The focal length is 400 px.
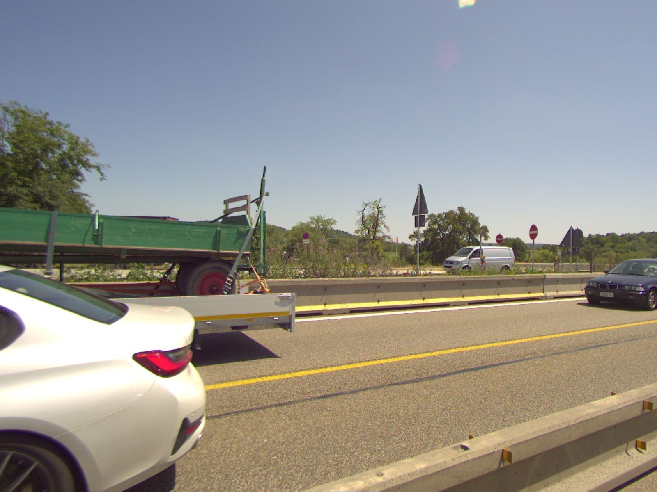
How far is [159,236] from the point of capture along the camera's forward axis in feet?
17.0

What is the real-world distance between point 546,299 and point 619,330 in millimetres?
4850

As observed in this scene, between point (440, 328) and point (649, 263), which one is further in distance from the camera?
point (649, 263)

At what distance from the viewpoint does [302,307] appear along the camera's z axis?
5.78 m

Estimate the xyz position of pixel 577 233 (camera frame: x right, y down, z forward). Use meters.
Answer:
(13.77, -0.65, 21.79)

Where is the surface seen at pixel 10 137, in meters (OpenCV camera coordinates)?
(-26.29, -8.59, 34.54)

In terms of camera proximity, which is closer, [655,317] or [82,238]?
[82,238]

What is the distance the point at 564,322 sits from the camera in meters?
8.34

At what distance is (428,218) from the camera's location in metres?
77.2

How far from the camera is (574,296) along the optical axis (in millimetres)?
13159

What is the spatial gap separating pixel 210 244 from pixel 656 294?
12704 millimetres

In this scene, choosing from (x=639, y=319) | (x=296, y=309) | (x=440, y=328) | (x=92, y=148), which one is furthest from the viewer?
(x=92, y=148)

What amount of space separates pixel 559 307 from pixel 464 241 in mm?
63104

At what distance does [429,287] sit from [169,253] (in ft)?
24.2

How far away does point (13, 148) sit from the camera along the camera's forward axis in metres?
34.5

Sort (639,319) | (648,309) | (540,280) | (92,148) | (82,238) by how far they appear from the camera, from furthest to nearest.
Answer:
(92,148), (540,280), (648,309), (639,319), (82,238)

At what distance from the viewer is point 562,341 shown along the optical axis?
6.69 meters

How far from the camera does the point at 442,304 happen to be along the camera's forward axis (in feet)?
35.4

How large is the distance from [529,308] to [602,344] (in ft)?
12.9

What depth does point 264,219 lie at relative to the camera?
6.04 m

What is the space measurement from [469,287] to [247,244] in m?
8.11

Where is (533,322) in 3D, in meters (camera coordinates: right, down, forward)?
(4.34, 1.56, 8.39)

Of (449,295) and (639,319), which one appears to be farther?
(449,295)
